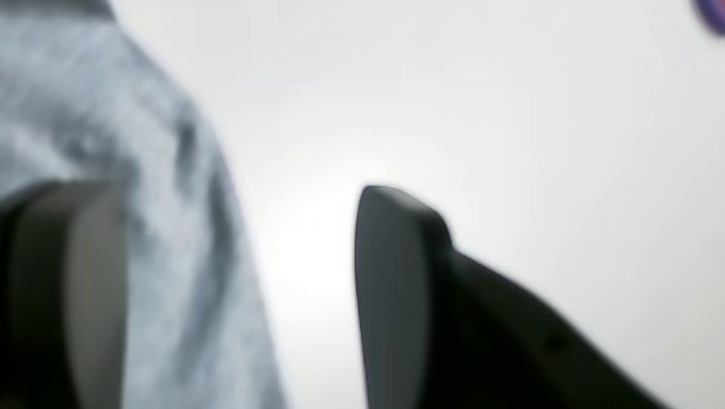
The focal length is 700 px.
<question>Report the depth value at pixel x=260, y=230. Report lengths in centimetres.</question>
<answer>29.1 centimetres</answer>
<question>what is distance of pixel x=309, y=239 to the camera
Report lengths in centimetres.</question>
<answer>30.5 centimetres</answer>
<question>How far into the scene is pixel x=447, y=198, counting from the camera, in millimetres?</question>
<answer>369 millimetres</answer>
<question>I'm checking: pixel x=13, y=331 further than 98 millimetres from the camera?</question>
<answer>no</answer>
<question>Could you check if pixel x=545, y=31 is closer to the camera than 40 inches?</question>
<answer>yes</answer>
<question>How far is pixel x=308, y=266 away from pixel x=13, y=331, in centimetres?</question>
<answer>22.5 centimetres</answer>
